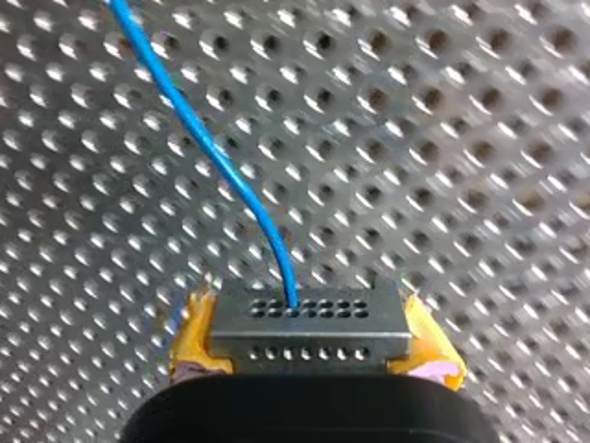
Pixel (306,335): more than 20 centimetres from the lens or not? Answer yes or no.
No

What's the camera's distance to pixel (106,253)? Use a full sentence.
The distance from the camera to pixel (106,253) is 27.2 centimetres.

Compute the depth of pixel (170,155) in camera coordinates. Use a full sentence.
The depth of pixel (170,155) is 23.8 centimetres.

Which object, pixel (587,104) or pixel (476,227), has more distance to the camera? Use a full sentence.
Seen from the camera, of pixel (587,104) and pixel (476,227) the further one is pixel (476,227).

